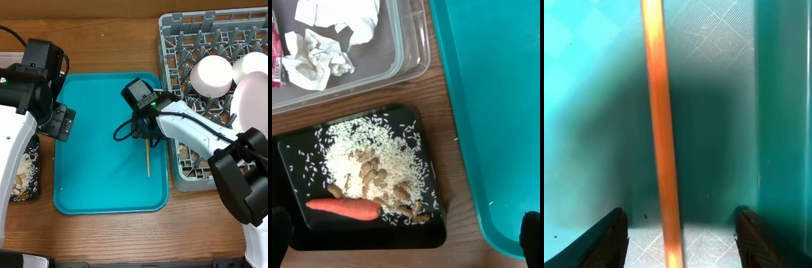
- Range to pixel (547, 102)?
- 94 mm.
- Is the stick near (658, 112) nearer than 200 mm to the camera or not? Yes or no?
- Yes.
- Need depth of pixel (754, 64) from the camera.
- 85 mm.
